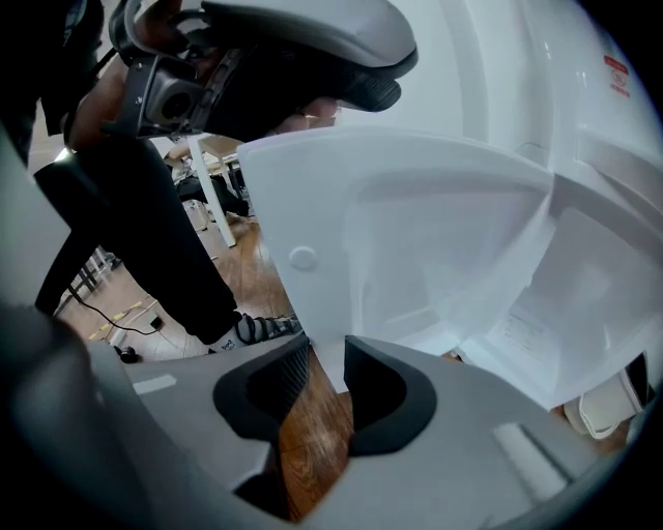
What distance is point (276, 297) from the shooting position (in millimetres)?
503

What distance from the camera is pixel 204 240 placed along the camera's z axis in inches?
42.05

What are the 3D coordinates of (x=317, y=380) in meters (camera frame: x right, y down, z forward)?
(-0.030, 0.265, 0.294)

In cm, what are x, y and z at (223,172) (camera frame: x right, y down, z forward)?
(-114.0, -93.4, 133.1)

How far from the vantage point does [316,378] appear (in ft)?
0.977

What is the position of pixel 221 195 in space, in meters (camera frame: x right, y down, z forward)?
(-0.857, -0.511, 1.021)

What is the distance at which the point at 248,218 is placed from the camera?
1.264 m

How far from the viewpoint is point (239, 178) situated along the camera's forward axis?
2.621 meters

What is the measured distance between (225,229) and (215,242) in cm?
24.7

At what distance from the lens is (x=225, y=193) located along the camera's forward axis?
1.052m

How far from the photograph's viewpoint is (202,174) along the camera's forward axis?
2.189 ft

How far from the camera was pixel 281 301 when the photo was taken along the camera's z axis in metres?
0.484

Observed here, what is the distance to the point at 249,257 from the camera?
75.2cm
